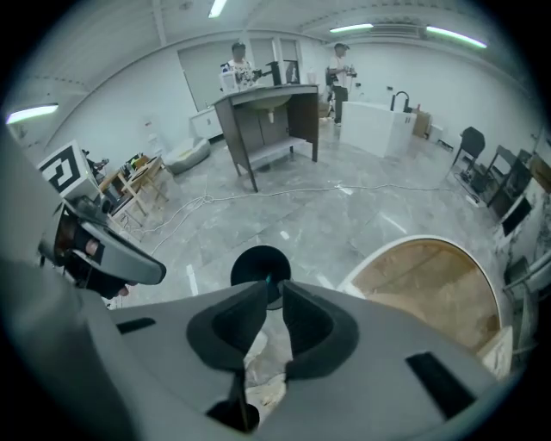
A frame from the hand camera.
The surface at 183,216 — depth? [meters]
Looks like 1.086 m.
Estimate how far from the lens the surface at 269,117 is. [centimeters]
The camera is 92.4 cm from the surface at 269,117.
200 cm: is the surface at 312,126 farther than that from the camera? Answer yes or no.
no
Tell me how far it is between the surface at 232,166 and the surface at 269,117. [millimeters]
About 820 mm.
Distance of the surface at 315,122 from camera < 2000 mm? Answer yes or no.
yes
